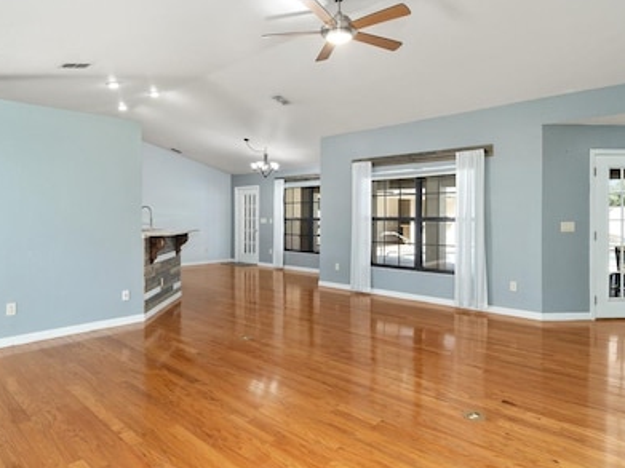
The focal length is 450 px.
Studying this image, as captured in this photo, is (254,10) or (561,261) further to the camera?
(561,261)

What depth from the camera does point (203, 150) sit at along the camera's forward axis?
9620 mm

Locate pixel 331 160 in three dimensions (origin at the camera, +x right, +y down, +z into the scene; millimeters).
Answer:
(328, -1297, 7785)

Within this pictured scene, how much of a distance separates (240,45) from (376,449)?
332cm

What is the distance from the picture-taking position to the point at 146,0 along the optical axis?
2833mm

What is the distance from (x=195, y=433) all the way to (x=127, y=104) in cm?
402

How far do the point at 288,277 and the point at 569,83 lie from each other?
6005mm

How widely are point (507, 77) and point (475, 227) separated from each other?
194cm

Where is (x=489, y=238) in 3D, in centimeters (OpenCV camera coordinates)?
(233, 6, 589)

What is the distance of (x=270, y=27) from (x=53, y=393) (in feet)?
10.7

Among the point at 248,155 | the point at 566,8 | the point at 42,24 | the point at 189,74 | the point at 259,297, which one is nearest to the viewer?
the point at 42,24

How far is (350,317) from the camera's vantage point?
571cm

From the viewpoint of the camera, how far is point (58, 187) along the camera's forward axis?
15.4ft

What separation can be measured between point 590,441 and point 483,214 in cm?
365

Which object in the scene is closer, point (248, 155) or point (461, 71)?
point (461, 71)

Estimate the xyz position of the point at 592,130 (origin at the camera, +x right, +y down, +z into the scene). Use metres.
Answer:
(3.40, -1.27, 5.43)

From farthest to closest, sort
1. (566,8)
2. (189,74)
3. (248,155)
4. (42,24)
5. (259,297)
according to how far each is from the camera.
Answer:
(248,155) → (259,297) → (189,74) → (566,8) → (42,24)

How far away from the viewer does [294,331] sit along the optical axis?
5.01m

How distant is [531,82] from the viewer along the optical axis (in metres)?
4.92

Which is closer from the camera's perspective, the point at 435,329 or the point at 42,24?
the point at 42,24

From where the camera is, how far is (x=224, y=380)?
353 centimetres

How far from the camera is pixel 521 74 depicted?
4767 mm

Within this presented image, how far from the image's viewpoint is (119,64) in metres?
3.86
